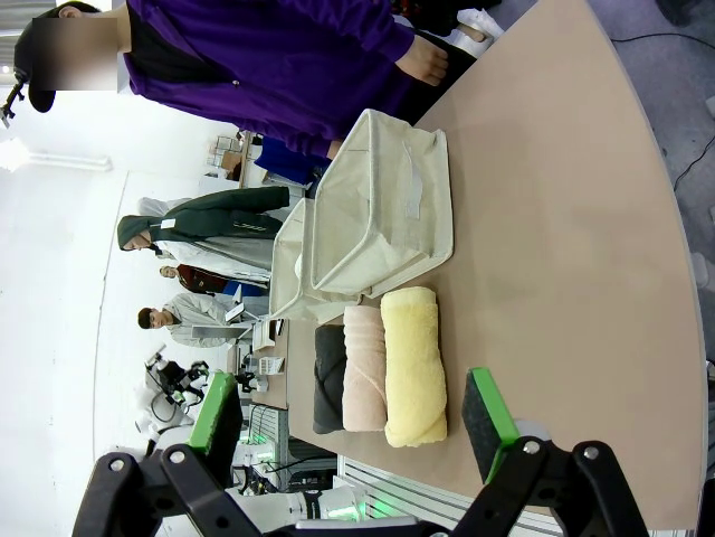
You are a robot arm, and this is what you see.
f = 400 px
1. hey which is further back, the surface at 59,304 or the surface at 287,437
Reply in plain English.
That would be the surface at 59,304.
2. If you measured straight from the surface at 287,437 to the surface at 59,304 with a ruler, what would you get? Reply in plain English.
My estimate is 12.7 feet.
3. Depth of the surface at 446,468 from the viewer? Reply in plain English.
Close to 1.6 feet.
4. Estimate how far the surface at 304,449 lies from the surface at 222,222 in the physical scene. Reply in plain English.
The distance is about 4.3 feet.
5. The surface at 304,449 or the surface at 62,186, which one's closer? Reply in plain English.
The surface at 304,449 is the nearer one.
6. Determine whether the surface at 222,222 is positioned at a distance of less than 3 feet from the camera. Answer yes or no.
no
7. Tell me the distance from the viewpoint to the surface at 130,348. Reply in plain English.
I'd say 14.0 feet.
